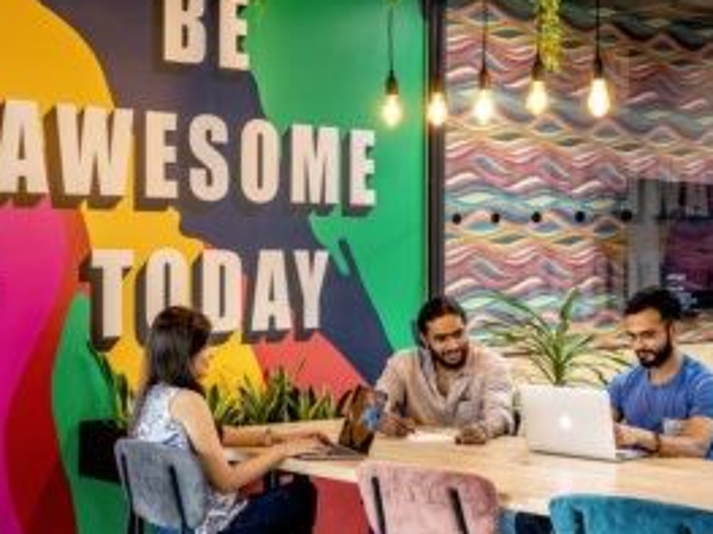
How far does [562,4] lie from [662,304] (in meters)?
1.97

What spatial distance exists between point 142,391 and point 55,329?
87 centimetres

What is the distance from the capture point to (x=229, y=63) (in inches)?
239

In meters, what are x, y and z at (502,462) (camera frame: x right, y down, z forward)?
(0.48, 0.65, 4.60)

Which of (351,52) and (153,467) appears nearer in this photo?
(153,467)

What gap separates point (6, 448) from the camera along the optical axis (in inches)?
206

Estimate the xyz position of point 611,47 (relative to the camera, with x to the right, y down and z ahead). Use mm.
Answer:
(1175, -1028, 6564)

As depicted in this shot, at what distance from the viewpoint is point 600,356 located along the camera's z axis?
6.76m

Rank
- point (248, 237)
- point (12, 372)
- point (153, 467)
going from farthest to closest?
point (248, 237), point (12, 372), point (153, 467)

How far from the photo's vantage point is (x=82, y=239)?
5.50m

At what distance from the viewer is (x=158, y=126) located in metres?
5.79

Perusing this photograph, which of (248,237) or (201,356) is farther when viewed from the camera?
(248,237)

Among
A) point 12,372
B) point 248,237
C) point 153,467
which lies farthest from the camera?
point 248,237

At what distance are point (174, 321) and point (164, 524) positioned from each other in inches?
26.8

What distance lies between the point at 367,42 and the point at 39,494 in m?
2.77

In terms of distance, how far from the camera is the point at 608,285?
671 cm

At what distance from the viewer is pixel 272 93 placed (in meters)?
6.29

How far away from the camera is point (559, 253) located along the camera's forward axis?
6880 mm

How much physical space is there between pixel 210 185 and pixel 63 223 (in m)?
0.82

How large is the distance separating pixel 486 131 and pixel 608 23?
33.5 inches

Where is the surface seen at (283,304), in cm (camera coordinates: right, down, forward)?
(-35, 18, 636)

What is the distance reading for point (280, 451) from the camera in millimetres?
4630

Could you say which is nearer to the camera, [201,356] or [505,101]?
[201,356]
